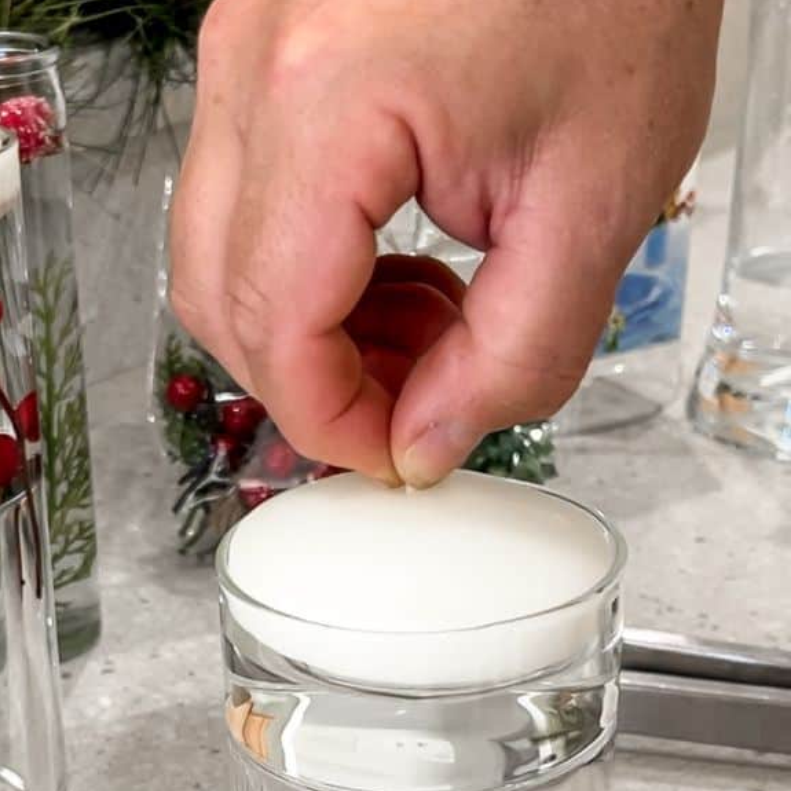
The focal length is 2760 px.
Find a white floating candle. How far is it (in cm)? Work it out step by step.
Location: (420, 579)
Endpoints: (223, 575), (607, 579)
Size in pixels = sqrt((607 - 223)^2 + (579 - 575)^2) = 384 px
Actual size ≈ 7.6 cm
Depth = focal length * actual size / size in pixels = 2760 * 7.6 / 384 = 54.6 cm
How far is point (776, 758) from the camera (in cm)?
74.8
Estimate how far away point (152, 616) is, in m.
0.862
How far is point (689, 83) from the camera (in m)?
0.512
